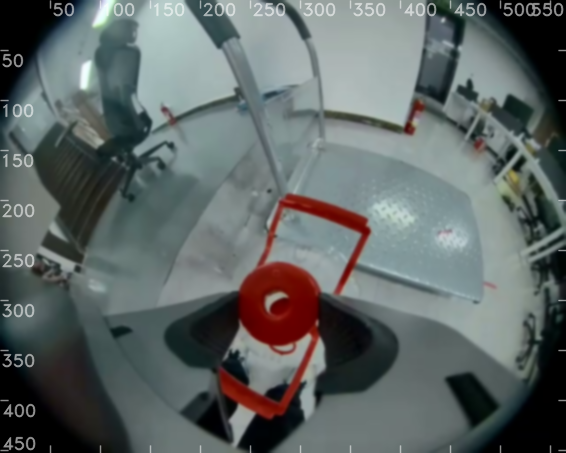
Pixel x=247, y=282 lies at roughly 9.4 centimetres from the camera.
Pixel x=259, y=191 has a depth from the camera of 73.5 centimetres.
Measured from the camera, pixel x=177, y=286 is 38.9 centimetres away.
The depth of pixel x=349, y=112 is 104.2 centimetres.
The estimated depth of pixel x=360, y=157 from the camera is 58.1 centimetres.
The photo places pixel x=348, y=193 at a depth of 51.1 centimetres.
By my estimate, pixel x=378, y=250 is 41.5 centimetres from the camera.
